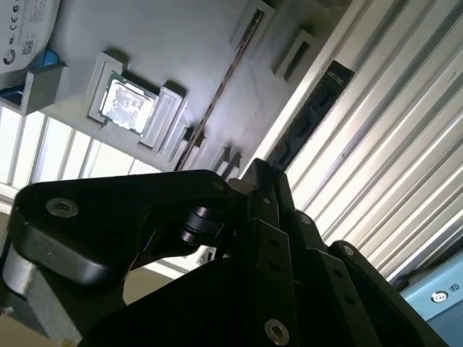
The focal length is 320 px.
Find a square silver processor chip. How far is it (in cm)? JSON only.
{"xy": [128, 103], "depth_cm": 23.7}
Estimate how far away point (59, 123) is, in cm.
26.5
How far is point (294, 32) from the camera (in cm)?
22.4
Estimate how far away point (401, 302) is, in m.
0.097
